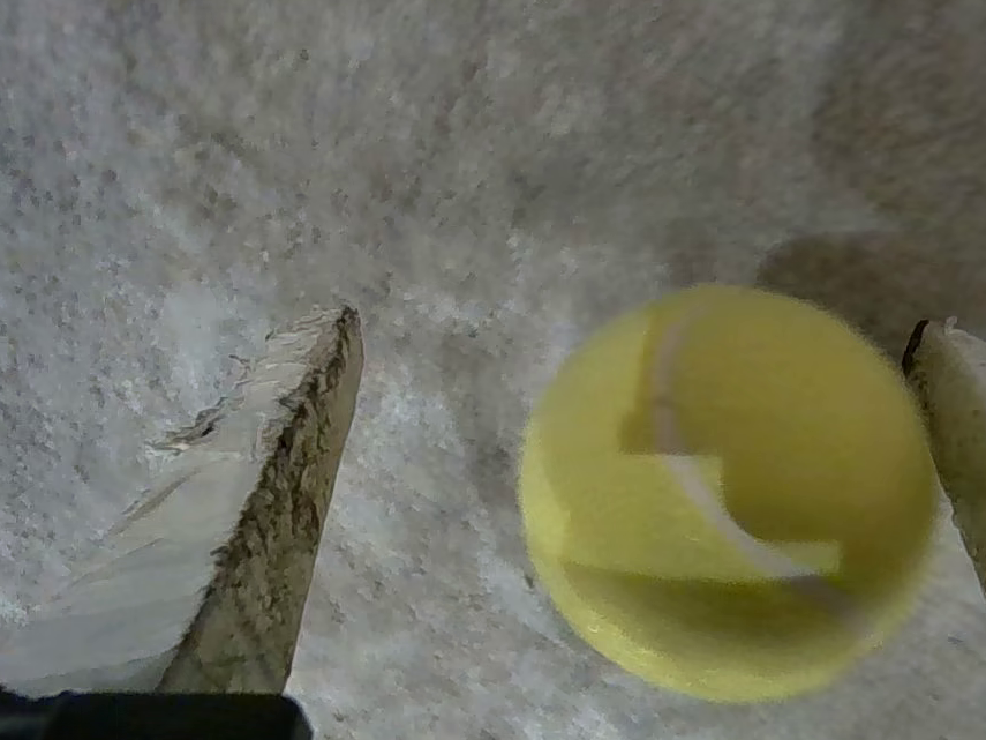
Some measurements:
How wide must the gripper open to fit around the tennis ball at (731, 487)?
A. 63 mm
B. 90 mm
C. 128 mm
A. 63 mm
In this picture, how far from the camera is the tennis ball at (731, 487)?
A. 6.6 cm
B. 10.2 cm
B. 10.2 cm
